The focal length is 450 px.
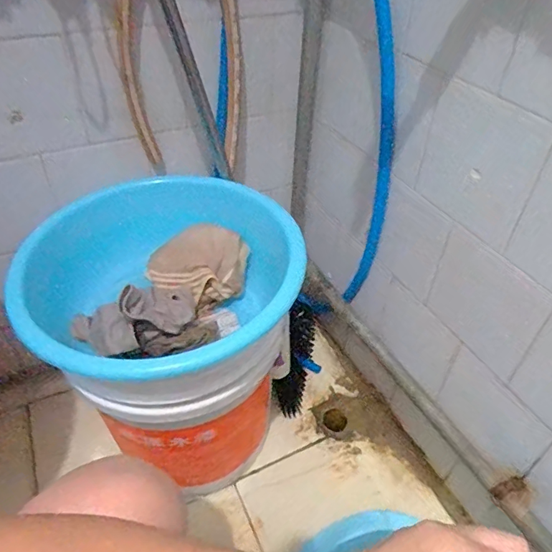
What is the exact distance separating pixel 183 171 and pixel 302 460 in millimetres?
540

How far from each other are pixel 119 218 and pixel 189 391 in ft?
0.895

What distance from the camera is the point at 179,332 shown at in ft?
1.797

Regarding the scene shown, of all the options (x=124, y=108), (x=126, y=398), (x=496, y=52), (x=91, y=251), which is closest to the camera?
(x=496, y=52)

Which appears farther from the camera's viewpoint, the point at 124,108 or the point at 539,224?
the point at 124,108

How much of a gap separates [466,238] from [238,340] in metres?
0.304

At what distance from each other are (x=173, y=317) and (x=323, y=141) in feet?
1.333

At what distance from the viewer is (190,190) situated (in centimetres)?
67.5

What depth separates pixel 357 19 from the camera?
0.628 meters

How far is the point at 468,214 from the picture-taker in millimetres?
534

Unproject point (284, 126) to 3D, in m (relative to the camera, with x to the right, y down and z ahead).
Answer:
(0.015, -0.264, 0.805)

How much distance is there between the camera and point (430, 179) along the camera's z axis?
576 mm

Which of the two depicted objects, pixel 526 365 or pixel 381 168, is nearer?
pixel 526 365

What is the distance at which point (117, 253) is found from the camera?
646 mm

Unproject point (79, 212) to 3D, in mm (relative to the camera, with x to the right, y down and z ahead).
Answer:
(-256, -83, 592)

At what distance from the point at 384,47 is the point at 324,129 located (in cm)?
20.1

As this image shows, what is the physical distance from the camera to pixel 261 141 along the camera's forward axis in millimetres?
802

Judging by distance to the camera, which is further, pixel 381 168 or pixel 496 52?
pixel 381 168

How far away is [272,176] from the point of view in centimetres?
85.2

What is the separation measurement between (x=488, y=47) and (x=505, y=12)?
3.4cm

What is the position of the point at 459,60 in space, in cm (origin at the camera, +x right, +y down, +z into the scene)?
(19.5, -22.9, 48.2)

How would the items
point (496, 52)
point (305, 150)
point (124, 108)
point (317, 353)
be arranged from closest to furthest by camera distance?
point (496, 52), point (124, 108), point (305, 150), point (317, 353)

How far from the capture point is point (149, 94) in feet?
2.203
